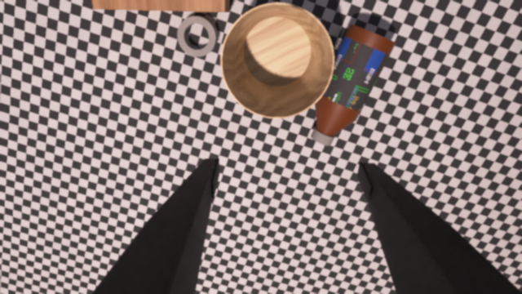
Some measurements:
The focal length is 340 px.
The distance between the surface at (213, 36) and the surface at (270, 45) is 7.4 cm.
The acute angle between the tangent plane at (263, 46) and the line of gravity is 90°.
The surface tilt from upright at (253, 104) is 5°.
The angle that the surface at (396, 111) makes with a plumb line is 90°.
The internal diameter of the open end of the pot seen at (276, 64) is 11.5 cm.
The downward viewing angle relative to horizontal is 68°.
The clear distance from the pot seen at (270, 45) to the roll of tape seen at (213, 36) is 3.1 cm.
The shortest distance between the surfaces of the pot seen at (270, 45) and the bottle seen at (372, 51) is 1.7 cm.
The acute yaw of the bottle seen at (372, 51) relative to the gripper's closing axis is 70°.
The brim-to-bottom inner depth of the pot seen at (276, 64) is 9.8 cm.
